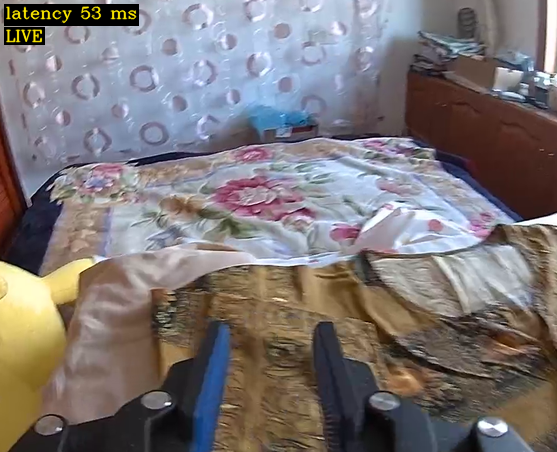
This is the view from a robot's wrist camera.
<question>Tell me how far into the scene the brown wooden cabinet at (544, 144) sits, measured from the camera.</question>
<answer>1189 millimetres</answer>
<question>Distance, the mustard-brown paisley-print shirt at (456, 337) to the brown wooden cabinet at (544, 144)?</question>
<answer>1422 millimetres</answer>
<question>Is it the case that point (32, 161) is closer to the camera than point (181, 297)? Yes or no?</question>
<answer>no</answer>
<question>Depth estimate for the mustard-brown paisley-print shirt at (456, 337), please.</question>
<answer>249 millimetres</answer>
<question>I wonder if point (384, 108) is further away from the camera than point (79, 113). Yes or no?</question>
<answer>yes</answer>
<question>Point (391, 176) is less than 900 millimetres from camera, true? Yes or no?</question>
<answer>no</answer>
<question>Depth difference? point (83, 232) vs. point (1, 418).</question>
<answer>551 millimetres</answer>
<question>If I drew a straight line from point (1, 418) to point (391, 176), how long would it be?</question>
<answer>1164 millimetres</answer>
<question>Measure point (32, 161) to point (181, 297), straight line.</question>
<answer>1995 millimetres</answer>
